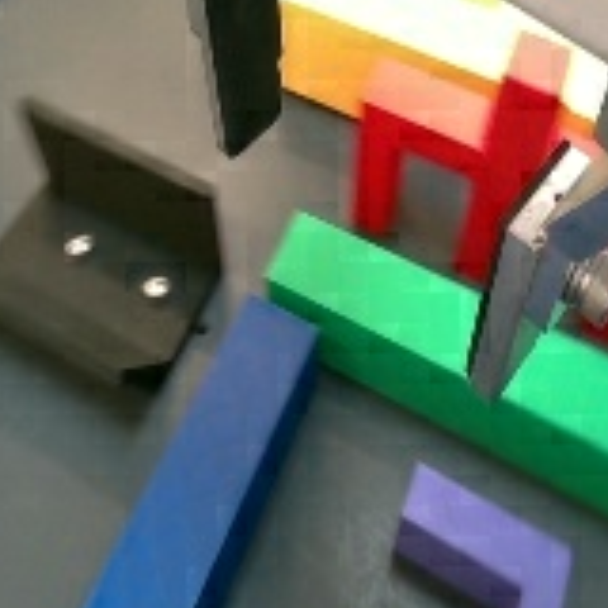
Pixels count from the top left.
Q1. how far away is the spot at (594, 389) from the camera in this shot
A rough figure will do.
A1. approx. 26 centimetres

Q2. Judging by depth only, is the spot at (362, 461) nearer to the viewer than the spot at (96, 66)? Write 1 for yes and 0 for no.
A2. 1

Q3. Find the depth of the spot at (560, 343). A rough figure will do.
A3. approx. 27 centimetres

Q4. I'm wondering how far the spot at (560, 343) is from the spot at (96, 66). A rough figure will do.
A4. approx. 33 centimetres

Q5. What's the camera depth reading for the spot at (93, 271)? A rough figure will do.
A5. approx. 33 centimetres

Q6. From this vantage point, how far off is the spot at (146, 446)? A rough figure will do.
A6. approx. 29 centimetres

